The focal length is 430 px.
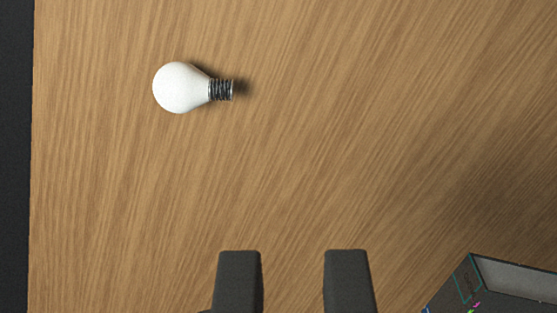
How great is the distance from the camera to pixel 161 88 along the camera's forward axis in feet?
0.69

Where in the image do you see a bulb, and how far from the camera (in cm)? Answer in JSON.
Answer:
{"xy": [188, 88], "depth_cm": 21.0}

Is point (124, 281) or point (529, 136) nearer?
point (529, 136)

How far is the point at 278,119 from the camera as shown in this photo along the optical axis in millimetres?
246

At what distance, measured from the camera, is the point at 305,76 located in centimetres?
23.0

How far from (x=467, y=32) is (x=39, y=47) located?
0.22 m

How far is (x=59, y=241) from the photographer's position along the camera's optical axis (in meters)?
0.31

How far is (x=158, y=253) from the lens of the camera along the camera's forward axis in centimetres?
31.4

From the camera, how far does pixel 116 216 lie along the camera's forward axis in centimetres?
29.3

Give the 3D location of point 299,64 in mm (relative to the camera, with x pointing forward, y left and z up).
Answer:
(226, -11, 48)

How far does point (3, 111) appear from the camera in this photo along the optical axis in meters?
1.00

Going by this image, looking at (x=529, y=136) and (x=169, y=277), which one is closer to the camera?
(x=529, y=136)

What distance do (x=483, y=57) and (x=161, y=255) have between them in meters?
0.24

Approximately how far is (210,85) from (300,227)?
12.6 cm

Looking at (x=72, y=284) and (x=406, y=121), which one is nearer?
(x=406, y=121)

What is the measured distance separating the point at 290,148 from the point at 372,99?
0.183ft

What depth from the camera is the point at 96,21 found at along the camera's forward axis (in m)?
0.21

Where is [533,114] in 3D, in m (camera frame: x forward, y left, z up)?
(0.241, -0.142, 0.024)
